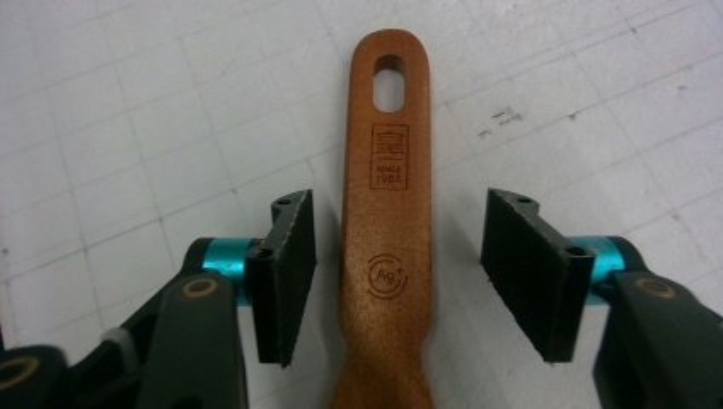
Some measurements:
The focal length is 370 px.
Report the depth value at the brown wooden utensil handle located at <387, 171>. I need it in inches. Roughly 4 inches.
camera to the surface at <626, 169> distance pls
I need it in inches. It's about 4 inches away.
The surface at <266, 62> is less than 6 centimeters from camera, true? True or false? false
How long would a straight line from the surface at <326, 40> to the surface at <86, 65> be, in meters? About 0.08 meters apart.
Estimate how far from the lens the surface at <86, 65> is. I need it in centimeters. That's 12 centimeters.
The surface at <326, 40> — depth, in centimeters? Roughly 12 centimeters.
